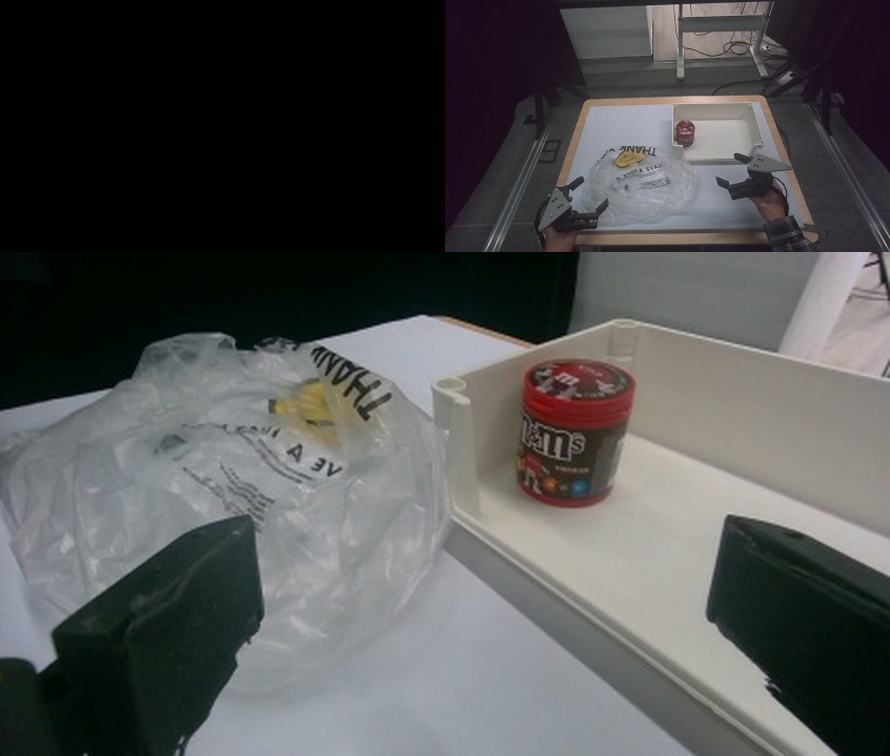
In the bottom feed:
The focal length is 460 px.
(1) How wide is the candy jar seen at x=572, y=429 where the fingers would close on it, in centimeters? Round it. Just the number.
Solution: 6
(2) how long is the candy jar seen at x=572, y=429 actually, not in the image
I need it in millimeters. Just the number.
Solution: 90
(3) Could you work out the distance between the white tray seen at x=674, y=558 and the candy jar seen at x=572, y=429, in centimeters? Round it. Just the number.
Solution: 9
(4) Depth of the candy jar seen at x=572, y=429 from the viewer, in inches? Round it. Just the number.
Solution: 10
